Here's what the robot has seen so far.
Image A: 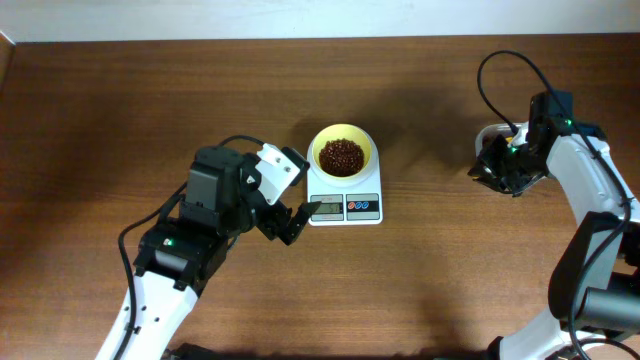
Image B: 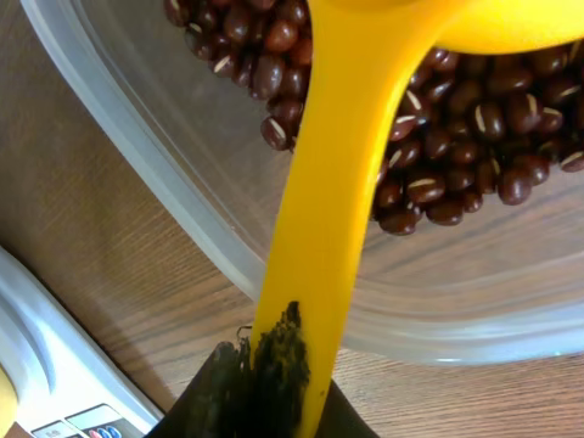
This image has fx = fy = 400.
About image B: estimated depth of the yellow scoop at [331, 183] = 68 mm
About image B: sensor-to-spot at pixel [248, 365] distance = 73 mm
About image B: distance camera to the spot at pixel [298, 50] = 79 mm
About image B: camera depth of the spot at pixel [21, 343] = 216 mm
